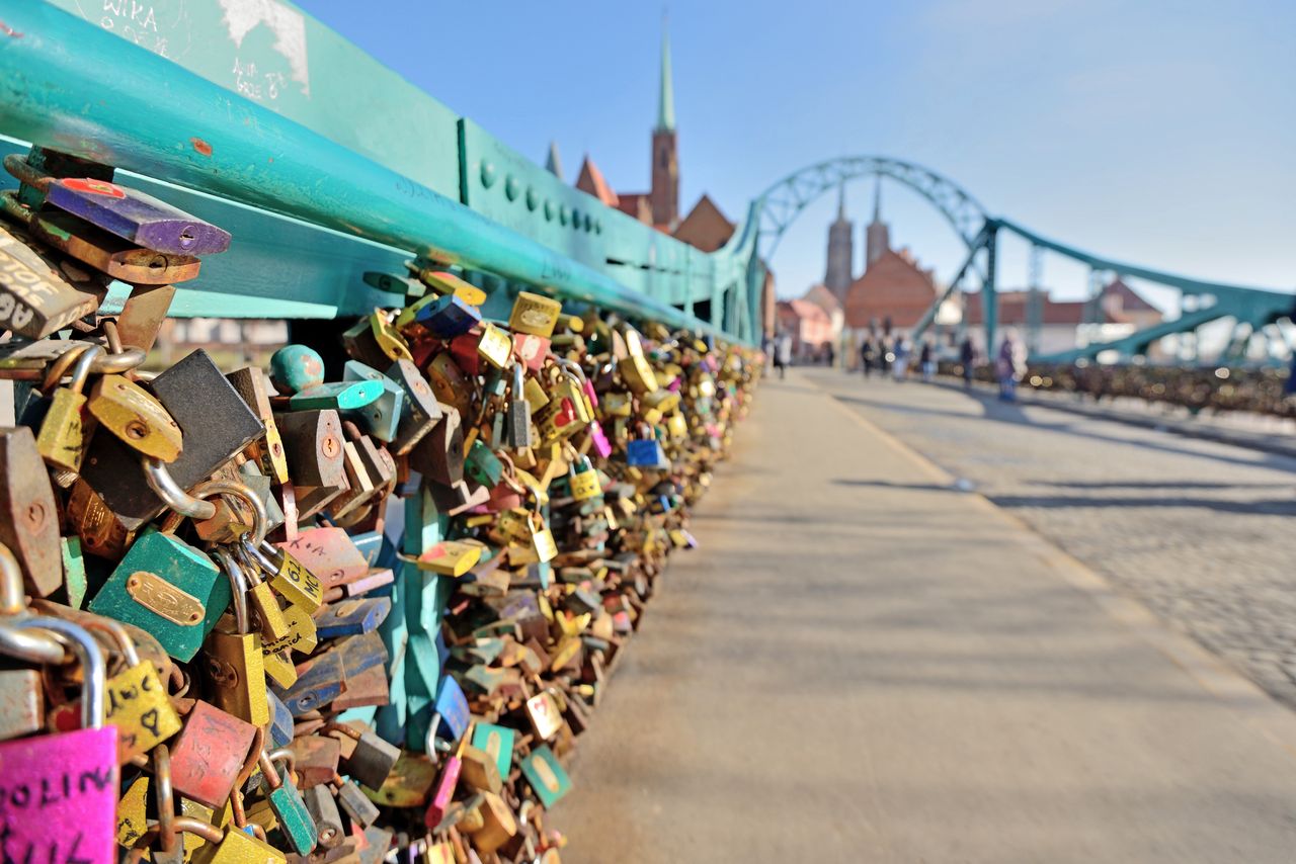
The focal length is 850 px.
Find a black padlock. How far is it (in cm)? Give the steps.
Location: (198, 428)
Edges: (104, 502), (234, 389)
Apparent size = √((234 - 104)² + (502 - 389)²) = 172 px
Real size ≈ 6.3 cm
Distance from the camera = focal length · real size / apparent size = 850 · 6.3 / 172 = 31.1 cm
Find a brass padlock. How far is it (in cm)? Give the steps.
Location: (237, 656)
Edges: (223, 549), (244, 719)
Apparent size = √((244 - 223)² + (719 - 549)²) = 171 px
Real size ≈ 7.2 cm
Distance from the camera = focal length · real size / apparent size = 850 · 7.2 / 171 = 35.8 cm
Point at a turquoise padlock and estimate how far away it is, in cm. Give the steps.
Location: (163, 592)
Edges: (120, 563), (207, 627)
Apparent size = √((207 - 120)² + (627 - 563)²) = 108 px
Real size ≈ 4.1 cm
Distance from the camera = focal length · real size / apparent size = 850 · 4.1 / 108 = 32.3 cm
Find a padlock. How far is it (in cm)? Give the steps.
Location: (137, 217)
Edges: (50, 187), (228, 248)
Apparent size = √((228 - 50)² + (248 - 187)²) = 188 px
Real size ≈ 6.7 cm
Distance from the camera = focal length · real size / apparent size = 850 · 6.7 / 188 = 30.3 cm
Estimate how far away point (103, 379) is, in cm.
28.7
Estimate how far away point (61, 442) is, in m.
0.28
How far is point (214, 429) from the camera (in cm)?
31.2
